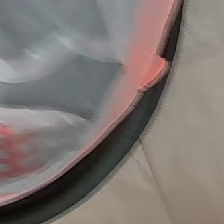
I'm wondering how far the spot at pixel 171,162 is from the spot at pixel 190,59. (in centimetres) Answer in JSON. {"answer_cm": 12}
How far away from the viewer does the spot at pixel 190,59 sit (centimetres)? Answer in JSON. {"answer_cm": 45}
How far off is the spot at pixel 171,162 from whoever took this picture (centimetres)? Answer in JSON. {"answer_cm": 50}
